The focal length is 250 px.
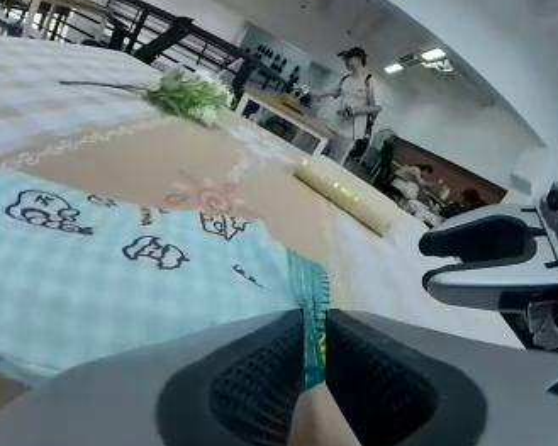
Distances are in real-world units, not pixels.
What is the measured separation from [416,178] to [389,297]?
415.5cm

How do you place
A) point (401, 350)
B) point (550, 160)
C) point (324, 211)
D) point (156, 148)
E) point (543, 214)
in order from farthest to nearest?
point (550, 160) > point (324, 211) > point (156, 148) > point (543, 214) > point (401, 350)

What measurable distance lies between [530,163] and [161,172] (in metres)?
4.191

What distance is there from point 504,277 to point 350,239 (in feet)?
0.897

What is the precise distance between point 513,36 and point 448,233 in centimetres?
347.5

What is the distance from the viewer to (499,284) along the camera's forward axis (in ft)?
0.443

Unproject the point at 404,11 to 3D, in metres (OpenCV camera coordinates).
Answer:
(1.193, -2.067, 1.806)

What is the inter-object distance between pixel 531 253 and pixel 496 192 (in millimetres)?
4108

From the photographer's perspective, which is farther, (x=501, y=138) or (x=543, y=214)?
(x=501, y=138)

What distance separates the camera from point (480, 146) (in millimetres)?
3510

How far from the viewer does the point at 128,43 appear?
7.095 feet

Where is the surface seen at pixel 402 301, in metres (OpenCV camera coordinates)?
(0.173, 0.116, 0.338)

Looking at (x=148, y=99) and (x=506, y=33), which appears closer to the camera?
(x=148, y=99)

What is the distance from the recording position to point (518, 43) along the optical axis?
1692mm

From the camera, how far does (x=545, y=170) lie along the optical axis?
2.209 metres

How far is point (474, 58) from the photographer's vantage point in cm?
188.8

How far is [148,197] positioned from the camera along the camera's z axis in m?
0.245

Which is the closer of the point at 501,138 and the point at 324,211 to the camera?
the point at 324,211

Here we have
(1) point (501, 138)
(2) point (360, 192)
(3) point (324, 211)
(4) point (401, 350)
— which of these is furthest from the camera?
(1) point (501, 138)

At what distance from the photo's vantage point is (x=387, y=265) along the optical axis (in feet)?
1.325

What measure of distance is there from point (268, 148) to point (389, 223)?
13.02 inches

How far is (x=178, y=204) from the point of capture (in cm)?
26.2

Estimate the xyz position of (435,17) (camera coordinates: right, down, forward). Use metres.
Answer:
(1.533, -2.042, 1.780)
